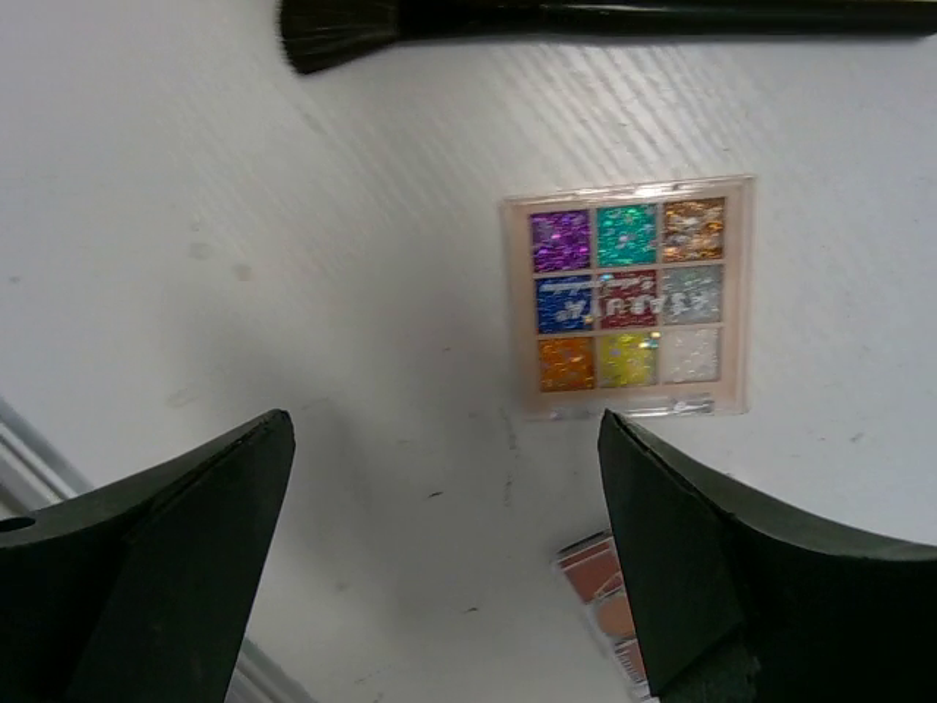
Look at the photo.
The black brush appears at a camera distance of 6 inches.
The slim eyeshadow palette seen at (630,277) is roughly 3 inches across.
